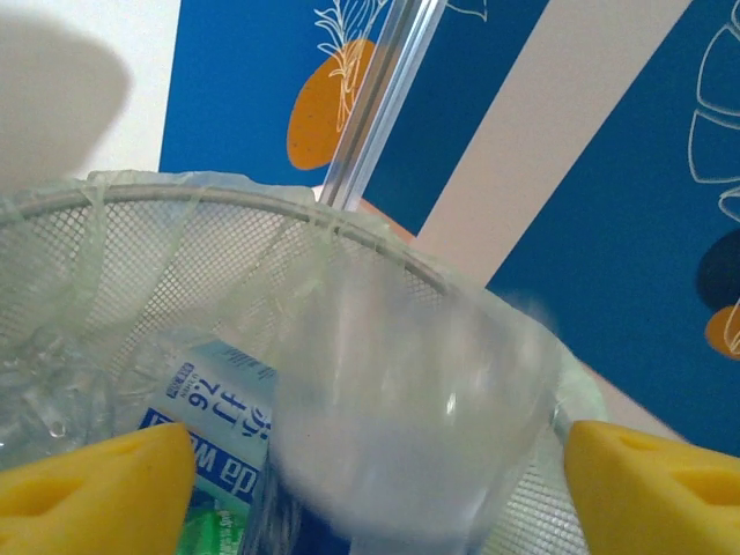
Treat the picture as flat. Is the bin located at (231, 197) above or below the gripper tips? above
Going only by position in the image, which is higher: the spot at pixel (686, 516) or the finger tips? the finger tips
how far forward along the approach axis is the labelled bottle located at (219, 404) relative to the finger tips 91 millimeters
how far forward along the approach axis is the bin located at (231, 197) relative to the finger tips 152 millimeters
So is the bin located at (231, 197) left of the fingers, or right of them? left
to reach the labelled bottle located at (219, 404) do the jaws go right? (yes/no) no
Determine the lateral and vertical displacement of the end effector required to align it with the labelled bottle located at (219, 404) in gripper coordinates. left: 71 millimeters and down: 70 millimeters
